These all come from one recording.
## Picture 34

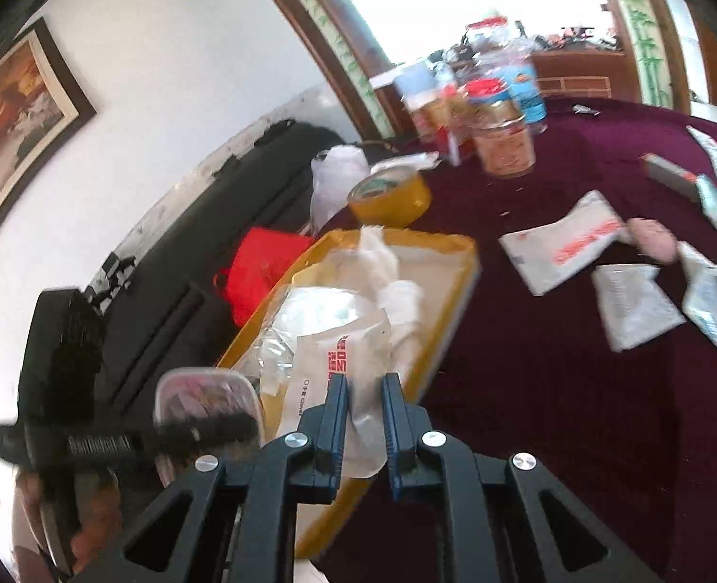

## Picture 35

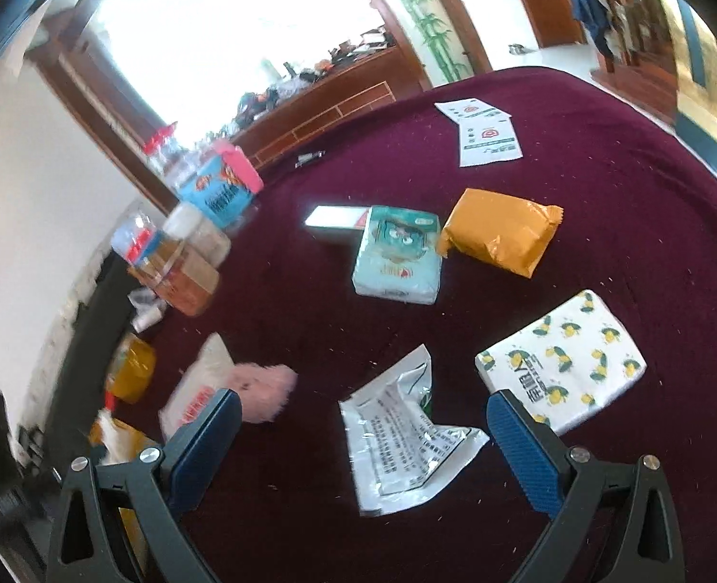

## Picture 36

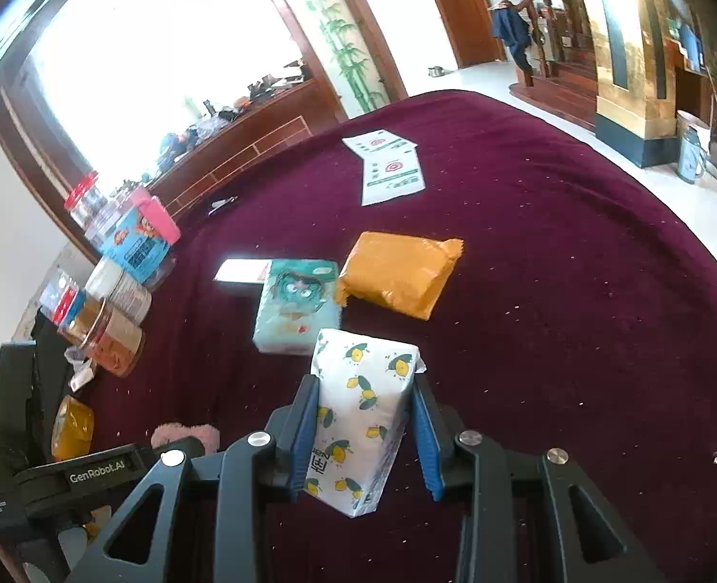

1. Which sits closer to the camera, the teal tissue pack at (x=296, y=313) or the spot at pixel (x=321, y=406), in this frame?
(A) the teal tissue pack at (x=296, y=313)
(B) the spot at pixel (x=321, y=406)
B
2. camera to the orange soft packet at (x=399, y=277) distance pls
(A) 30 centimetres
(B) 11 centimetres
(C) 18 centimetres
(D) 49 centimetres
C
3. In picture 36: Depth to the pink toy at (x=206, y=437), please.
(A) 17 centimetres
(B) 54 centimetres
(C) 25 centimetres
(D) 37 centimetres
A
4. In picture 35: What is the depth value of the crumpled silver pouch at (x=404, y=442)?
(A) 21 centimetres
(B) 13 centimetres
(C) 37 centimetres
B
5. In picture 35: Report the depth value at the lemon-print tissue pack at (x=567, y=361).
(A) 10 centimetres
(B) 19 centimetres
A
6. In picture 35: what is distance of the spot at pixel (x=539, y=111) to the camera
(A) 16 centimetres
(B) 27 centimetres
B
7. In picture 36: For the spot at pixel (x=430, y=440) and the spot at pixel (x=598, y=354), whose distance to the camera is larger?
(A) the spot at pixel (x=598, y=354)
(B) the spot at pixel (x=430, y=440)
A
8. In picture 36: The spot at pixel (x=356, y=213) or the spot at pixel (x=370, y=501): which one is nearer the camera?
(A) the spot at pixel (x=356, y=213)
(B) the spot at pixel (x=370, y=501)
B
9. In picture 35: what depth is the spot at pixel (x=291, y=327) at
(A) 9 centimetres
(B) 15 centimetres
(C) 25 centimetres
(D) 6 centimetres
C
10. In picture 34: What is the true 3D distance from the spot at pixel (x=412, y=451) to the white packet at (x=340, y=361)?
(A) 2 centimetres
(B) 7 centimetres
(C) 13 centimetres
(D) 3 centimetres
B
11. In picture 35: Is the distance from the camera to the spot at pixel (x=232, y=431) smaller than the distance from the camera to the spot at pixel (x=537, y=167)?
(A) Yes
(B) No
A
